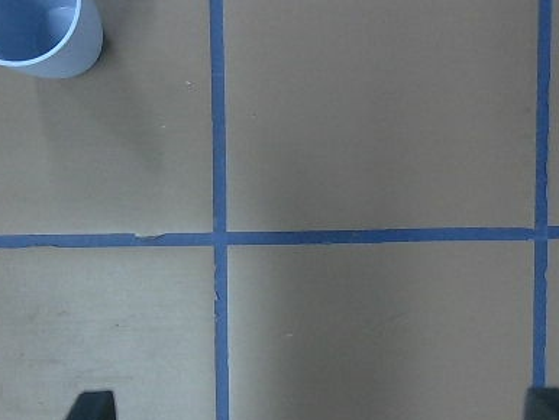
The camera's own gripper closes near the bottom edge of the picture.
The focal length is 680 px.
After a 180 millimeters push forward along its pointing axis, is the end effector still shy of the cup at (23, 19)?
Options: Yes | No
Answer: Yes
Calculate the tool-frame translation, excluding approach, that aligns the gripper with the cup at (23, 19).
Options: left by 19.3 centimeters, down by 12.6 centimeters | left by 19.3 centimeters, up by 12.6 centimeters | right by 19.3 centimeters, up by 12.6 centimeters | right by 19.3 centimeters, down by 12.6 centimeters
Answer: left by 19.3 centimeters, up by 12.6 centimeters
